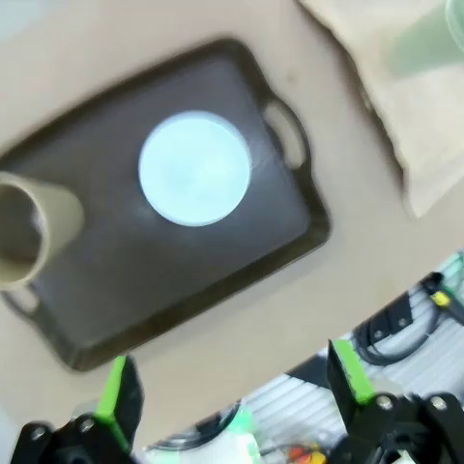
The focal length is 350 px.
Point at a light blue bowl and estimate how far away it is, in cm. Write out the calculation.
Location: (195, 155)
Edge pixels: (138, 168), (250, 168)
Apparent size = 250 - 138 = 112 px
True size ≈ 11.6 cm
Depth = focal length * true size / apparent size = 350 * 11.6 / 112 = 36.2 cm
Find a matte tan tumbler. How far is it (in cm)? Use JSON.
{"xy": [19, 219], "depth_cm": 35.1}
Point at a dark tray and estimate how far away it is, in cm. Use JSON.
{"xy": [139, 273], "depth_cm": 40.3}
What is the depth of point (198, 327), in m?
0.44
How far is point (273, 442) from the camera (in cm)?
66.4
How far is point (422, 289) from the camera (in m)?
0.70
